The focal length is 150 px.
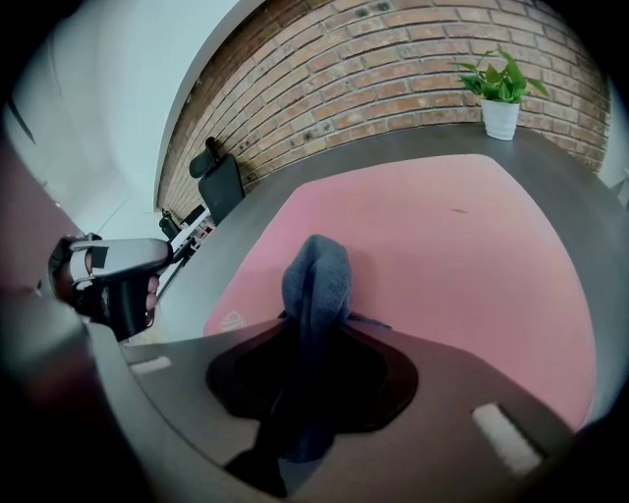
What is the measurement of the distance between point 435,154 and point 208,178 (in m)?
1.150

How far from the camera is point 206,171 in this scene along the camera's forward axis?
2.499 feet

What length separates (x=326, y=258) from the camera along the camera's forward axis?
4.52 inches

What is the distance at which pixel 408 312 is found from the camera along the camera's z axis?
0.100 metres

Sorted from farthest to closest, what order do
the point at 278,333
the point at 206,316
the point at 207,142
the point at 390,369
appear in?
the point at 207,142 > the point at 206,316 > the point at 278,333 > the point at 390,369

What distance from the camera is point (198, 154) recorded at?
32.90 inches

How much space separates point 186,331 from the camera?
0.206 m

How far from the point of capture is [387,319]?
4.11 inches

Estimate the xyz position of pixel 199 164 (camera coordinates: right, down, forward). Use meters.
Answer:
(-0.745, -0.523, 0.739)

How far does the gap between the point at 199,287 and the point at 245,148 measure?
77.2 cm

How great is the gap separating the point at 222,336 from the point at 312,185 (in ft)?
1.166

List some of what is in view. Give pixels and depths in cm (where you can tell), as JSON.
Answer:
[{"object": "blue-grey cloth", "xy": [315, 286], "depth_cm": 10.3}, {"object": "plant", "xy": [501, 92]}]

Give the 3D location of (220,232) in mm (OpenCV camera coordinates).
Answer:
(-324, -47, 459)

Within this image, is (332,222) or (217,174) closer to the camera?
(332,222)

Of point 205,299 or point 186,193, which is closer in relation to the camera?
point 205,299

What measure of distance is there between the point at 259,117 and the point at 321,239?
0.763 metres

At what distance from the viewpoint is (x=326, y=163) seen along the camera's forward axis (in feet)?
1.440

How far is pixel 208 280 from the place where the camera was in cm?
28.1
